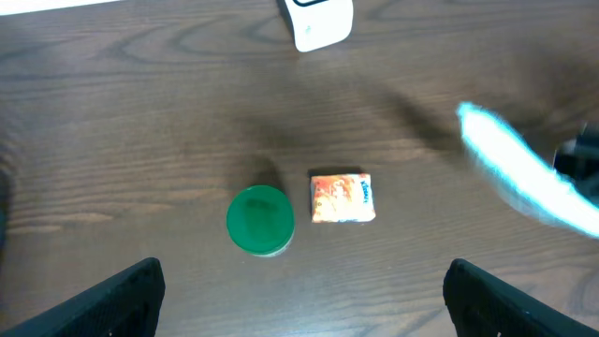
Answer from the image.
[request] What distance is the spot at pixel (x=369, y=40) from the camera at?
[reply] Approximately 18.1 inches
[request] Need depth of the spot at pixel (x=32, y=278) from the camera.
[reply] Approximately 13.5 inches
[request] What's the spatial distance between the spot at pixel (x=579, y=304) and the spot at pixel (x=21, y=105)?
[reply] Approximately 29.5 inches
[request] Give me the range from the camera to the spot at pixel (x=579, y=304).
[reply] Approximately 13.9 inches
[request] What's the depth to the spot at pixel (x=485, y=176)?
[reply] Approximately 15.6 inches
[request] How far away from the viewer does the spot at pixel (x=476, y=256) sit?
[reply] Approximately 14.4 inches
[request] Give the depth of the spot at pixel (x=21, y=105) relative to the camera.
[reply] Approximately 16.1 inches
